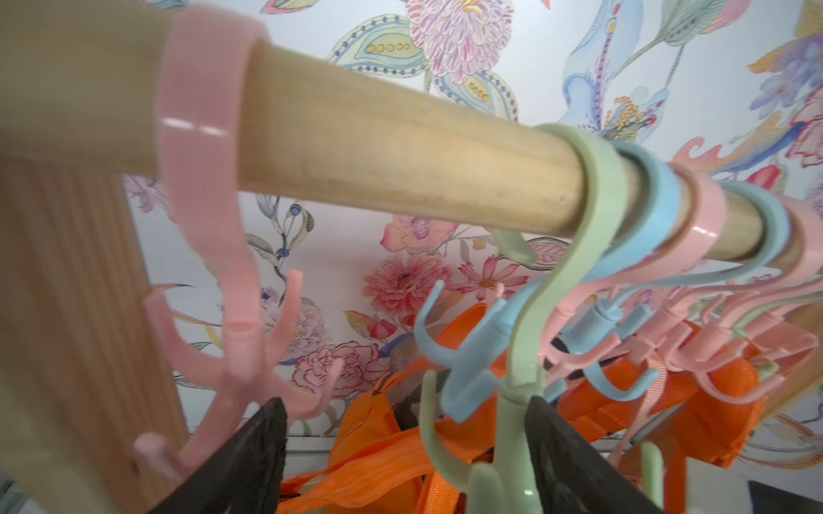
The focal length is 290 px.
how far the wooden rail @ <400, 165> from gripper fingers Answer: The fingertips are 7.6 centimeters from the wooden rail @ <400, 165>.
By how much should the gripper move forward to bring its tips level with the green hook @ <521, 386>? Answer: Something like 0.7 centimeters.
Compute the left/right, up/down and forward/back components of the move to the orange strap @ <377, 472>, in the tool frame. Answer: The TCP reaches the orange strap @ <377, 472> after a tool-frame translation of 1.5 centimeters left, 7.3 centimeters down and 2.2 centimeters forward.
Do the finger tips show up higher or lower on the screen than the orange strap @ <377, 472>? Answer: In the picture, the finger tips appear higher than the orange strap @ <377, 472>.
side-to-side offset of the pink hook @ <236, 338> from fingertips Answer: Estimate: 5.0 centimeters left.
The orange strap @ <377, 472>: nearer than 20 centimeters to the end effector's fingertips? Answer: yes
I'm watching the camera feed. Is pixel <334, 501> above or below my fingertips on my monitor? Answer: In the frame, pixel <334, 501> is below the fingertips.
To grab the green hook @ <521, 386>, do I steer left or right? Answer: It's right for the green hook @ <521, 386>.
